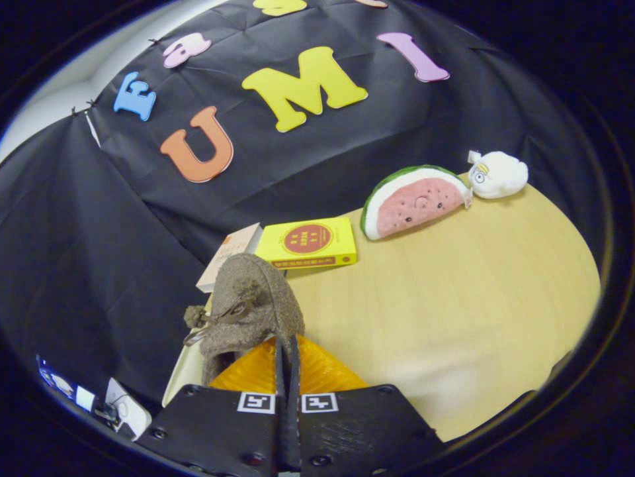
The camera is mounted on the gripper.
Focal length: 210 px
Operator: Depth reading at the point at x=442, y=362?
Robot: 24.0 cm
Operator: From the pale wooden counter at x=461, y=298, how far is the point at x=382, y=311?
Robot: 16.3 cm
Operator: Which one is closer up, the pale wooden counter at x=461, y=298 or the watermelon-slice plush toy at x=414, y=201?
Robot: the pale wooden counter
